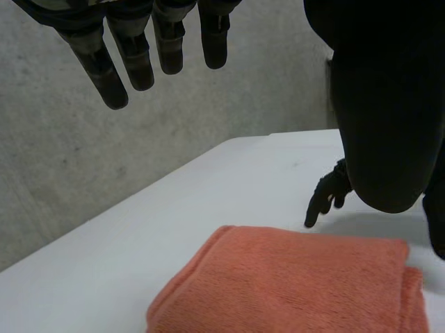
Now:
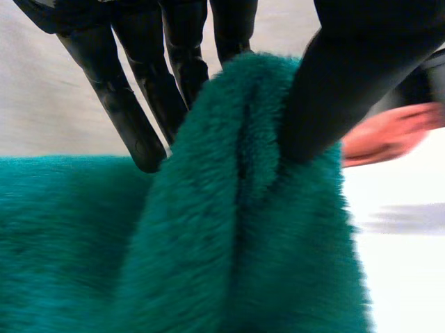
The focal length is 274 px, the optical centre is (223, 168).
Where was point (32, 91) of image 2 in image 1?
out of view
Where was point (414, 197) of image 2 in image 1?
hidden
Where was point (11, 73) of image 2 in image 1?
out of view
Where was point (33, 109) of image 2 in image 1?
out of view
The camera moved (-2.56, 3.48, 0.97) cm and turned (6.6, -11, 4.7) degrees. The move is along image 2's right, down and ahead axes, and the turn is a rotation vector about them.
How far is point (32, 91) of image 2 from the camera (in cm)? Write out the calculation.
In image 1: out of view, so can't triangulate
Depth by eye ≈ 55.8 cm
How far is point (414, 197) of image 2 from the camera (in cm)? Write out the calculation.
In image 1: hidden, so can't triangulate
Depth by eye ≈ 39.5 cm
